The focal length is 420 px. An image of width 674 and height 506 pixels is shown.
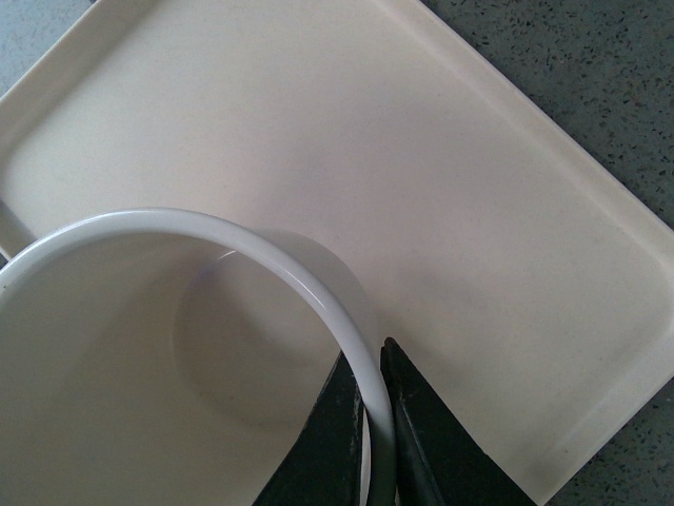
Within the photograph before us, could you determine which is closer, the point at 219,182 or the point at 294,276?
the point at 294,276

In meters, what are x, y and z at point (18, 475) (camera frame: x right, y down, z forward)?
(-0.074, 0.050, 0.096)

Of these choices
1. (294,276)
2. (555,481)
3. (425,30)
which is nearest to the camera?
(294,276)

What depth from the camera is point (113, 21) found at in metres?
0.205

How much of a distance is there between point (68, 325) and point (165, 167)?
0.379 ft

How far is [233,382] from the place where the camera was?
0.594ft

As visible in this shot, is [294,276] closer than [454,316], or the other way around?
[294,276]

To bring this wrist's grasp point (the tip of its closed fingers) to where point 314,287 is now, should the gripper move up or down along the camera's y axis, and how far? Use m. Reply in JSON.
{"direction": "up", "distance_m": 0.017}

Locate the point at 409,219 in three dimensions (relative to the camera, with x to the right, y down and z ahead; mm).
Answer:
(34, -18, 198)

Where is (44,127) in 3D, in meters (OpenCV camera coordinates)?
(-0.146, -0.065, 0.207)

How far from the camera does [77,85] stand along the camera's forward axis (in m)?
0.207

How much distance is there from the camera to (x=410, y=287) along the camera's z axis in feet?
0.642

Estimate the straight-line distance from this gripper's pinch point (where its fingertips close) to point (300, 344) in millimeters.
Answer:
91

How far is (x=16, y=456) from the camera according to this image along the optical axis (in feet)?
0.318

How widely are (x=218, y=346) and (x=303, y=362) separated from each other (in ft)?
0.125

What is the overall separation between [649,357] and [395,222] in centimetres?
12.9

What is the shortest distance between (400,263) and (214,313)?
8.8 centimetres

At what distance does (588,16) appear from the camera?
20.3 cm

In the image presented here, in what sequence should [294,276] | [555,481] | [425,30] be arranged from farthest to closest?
[425,30] → [555,481] → [294,276]

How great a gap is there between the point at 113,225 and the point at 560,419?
198mm

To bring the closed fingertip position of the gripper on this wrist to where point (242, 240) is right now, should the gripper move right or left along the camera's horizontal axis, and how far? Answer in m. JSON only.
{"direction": "left", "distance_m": 0.025}

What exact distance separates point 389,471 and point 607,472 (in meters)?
0.168

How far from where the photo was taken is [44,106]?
206 mm

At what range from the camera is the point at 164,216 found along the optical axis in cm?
7.7

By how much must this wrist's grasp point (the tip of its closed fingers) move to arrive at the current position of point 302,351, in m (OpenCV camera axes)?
(-0.023, 0.019, 0.085)

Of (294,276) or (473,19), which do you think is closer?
(294,276)

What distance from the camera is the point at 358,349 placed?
0.078 metres
